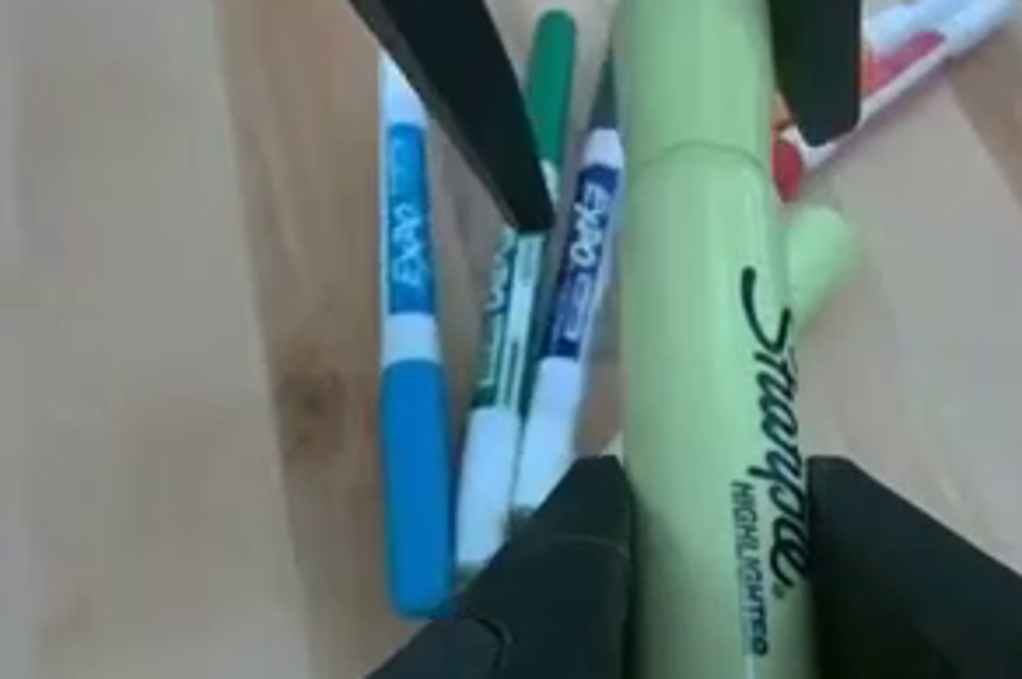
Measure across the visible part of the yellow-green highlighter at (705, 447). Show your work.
True size ~ 1.5 cm
Edges: (624, 453), (795, 442)
Apparent size = sqrt((795 - 624)**2 + (453 - 442)**2) = 171 px
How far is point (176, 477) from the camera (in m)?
0.206
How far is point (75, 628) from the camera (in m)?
0.190
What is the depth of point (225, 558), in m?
0.199
